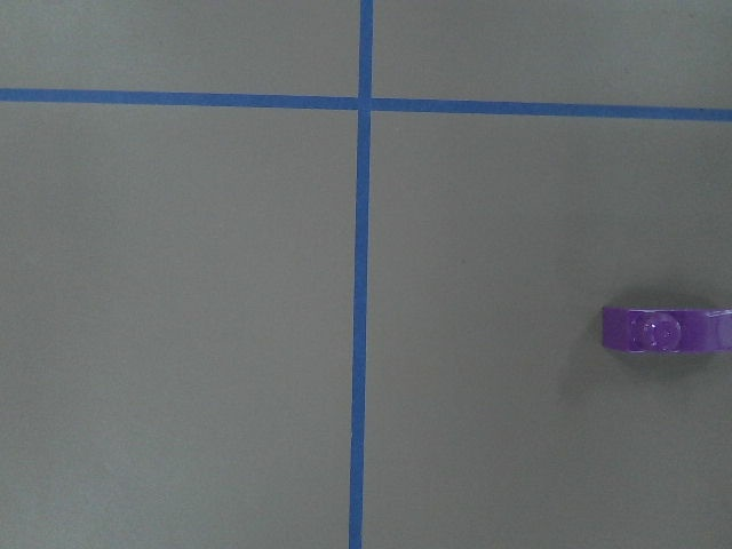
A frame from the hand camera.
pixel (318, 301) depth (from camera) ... 15.8 in.
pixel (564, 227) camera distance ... 16.0 in.
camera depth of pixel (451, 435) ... 15.8 in.
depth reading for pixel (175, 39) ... 16.0 in.
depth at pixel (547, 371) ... 15.9 in.
